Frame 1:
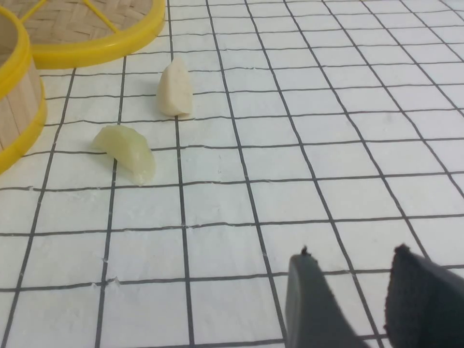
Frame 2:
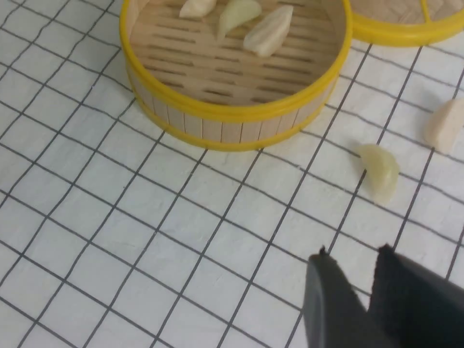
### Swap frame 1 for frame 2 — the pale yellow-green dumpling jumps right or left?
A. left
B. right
B

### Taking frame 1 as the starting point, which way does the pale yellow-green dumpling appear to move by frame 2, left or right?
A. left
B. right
B

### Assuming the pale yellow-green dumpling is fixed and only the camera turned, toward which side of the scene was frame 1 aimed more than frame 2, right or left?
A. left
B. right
B

